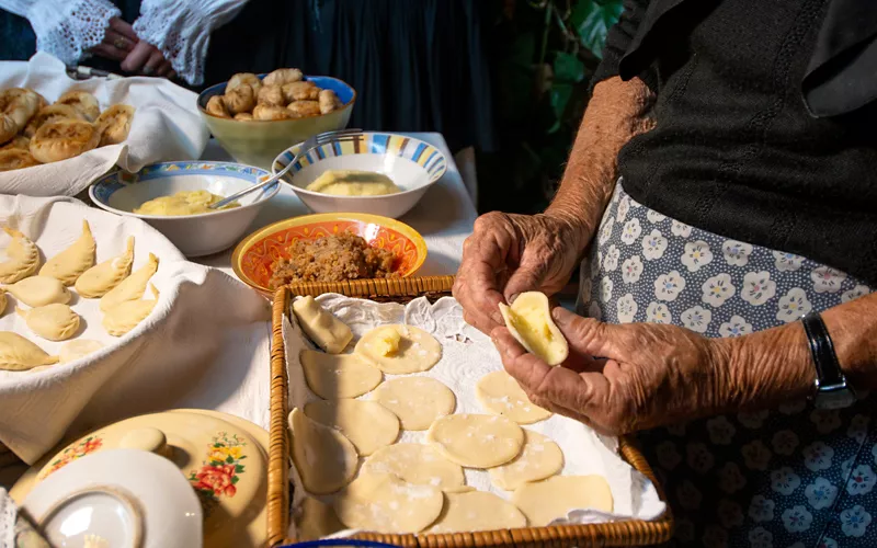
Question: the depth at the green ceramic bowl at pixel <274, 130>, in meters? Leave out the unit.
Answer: 1.261

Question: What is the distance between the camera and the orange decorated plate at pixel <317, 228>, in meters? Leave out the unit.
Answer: 1.114

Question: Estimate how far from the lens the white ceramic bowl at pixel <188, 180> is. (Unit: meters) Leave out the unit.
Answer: 1.207

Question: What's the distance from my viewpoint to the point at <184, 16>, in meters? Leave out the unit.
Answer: 1.660

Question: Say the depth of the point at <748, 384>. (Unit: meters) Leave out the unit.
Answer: 0.778

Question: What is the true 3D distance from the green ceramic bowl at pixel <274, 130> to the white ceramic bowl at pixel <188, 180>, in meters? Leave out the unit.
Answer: 0.133

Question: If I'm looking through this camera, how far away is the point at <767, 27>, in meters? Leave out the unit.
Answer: 0.810

